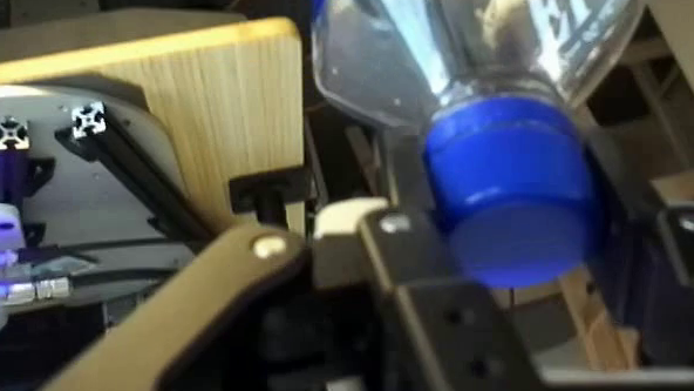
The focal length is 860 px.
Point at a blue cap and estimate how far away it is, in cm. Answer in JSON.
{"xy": [511, 182], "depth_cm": 14.4}
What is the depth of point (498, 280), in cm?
15.6
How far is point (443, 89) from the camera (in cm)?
16.9
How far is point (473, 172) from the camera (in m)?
0.15
